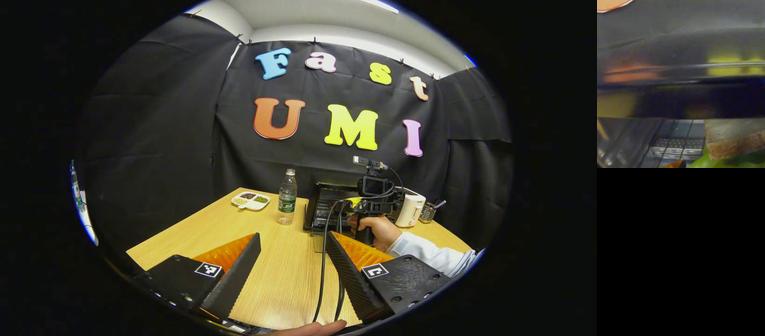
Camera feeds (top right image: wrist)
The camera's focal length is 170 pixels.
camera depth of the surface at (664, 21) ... 19 inches.
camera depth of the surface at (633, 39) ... 20 inches.
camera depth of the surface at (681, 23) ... 18 inches.
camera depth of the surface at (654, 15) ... 18 inches.
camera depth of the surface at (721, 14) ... 17 inches.
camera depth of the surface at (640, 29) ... 19 inches.
